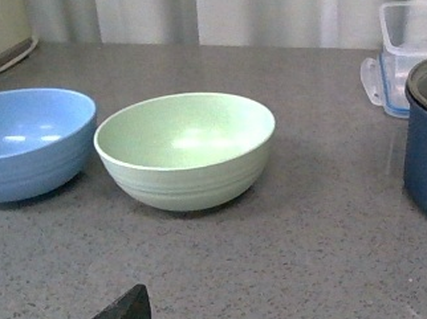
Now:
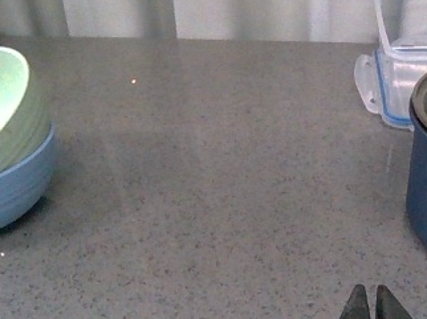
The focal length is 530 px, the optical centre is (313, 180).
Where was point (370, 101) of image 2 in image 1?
[374, 95]
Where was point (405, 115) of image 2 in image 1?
[404, 106]
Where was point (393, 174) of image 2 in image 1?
[393, 154]
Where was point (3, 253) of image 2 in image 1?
[59, 211]
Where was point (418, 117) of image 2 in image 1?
[412, 94]
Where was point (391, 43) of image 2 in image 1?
[394, 45]
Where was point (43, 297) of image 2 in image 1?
[95, 242]
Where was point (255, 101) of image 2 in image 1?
[271, 96]
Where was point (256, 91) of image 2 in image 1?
[272, 89]
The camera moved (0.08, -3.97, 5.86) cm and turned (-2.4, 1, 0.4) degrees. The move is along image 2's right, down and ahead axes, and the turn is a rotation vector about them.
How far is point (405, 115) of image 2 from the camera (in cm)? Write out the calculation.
In image 1: (404, 106)
Lens distortion: small
Without the rotation = (404, 106) rotated by (2.4, -1, -0.4) degrees = (394, 83)
Parallax in y = 83 − 115 = -32 px
Pixels from centre = 83 − 180 = -97 px
Depth = (focal length × move down − pixels from centre × move ahead) / parallax = (530 × (-3.97) − (-97) × 5.86) / (-32) = (-2104.1 − (-568.42)) / (-32) = -1535.68 / (-32) = 48.0 cm
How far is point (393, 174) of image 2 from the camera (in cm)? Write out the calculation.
In image 1: (393, 154)
Lens distortion: small
Without the rotation = (393, 154) rotated by (2.4, -1, -0.4) degrees = (384, 131)
Parallax in y = 131 − 174 = -43 px
Pixels from centre = 131 − 180 = -49 px
Depth = (focal length × move down − pixels from centre × move ahead) / parallax = (530 × (-3.97) − (-49) × 5.86) / (-43) = (-2104.1 − (-287.14)) / (-43) = -1816.96 / (-43) = 42.3 cm
